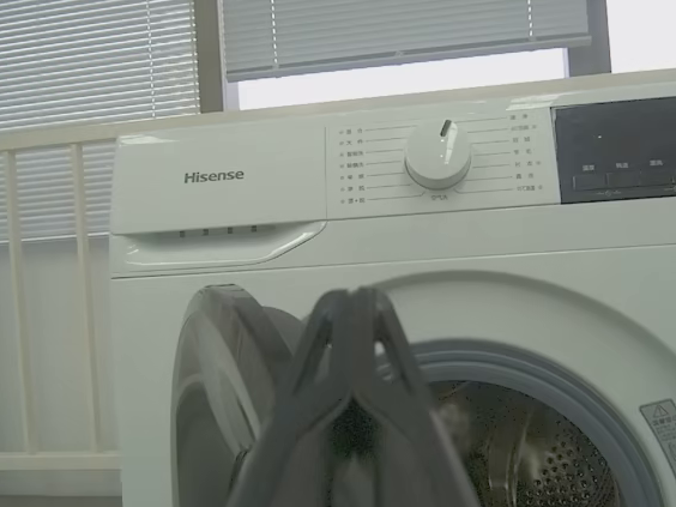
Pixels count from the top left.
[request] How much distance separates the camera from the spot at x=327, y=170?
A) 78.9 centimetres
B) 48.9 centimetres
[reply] B
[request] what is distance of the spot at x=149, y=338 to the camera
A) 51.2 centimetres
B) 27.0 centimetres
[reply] A
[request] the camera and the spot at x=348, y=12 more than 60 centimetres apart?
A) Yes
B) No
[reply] A
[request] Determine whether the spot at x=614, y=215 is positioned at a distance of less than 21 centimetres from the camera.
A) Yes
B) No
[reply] B
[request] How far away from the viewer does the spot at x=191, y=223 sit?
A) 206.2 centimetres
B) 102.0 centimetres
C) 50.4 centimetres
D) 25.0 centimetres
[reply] C
